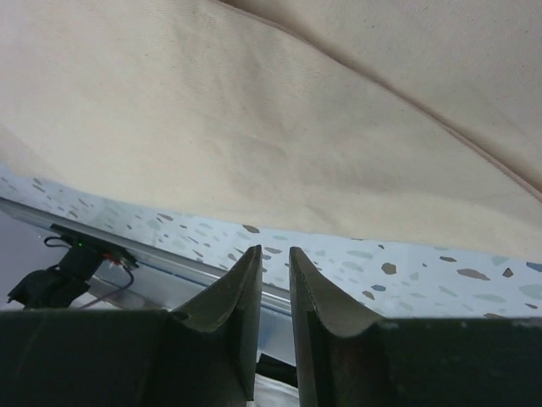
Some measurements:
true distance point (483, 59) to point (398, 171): 7 centimetres
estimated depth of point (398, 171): 17 centimetres
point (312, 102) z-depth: 16 centimetres
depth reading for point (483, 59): 11 centimetres
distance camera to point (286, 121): 18 centimetres
